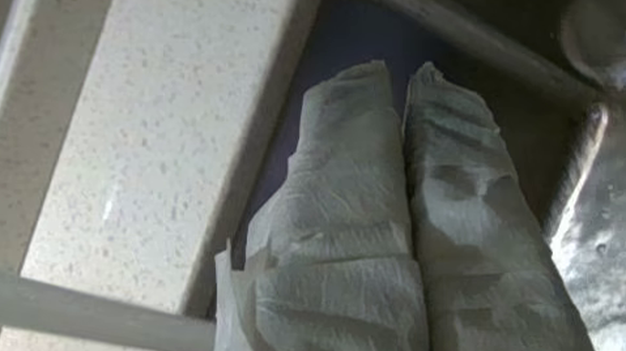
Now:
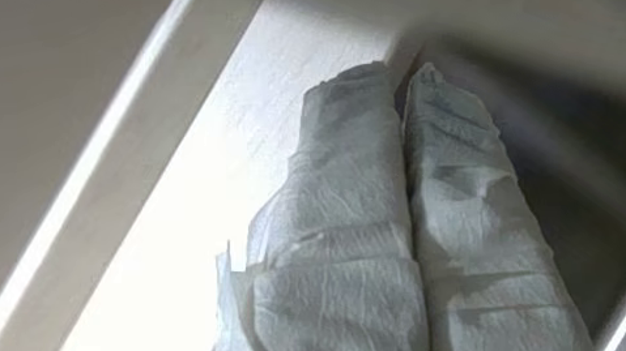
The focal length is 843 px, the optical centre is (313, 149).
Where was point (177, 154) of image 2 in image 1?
[77, 115]
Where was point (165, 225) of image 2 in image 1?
[83, 196]
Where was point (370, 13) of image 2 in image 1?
out of view
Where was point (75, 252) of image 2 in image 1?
out of view
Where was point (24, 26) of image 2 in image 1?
out of view
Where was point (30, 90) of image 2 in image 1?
out of view
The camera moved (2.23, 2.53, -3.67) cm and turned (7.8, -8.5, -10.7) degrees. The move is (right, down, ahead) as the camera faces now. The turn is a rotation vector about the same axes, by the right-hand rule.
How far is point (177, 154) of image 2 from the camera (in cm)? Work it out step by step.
In image 1: (77, 115)
Lens distortion: small
With the camera's turn undone = (77, 115) rotated by (-7.8, 8.5, 10.7) degrees = (206, 198)
Shift in y = 198 - 154 = 44 px
Pixels from centre = 198 - 149 = 49 px
Depth = (focal length · move down - pixels from centre · move ahead) / shift = (843 · 2.53 - 49 · (-3.67)) / 44 = (2132.79 - (-179.83)) / 44 = 2312.62 / 44 = 52.6 cm
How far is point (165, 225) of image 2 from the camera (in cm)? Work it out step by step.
In image 1: (83, 196)
Lens distortion: small
With the camera's turn undone = (83, 196) rotated by (-7.8, 8.5, 10.7) degrees = (195, 277)
Shift in y = 277 - 225 = 52 px
Pixels from centre = 277 - 149 = 128 px
Depth = (focal length · move down - pixels from centre · move ahead) / shift = (843 · 2.53 - 128 · (-3.67)) / 52 = (2132.79 - (-469.76)) / 52 = 2602.55 / 52 = 50.0 cm
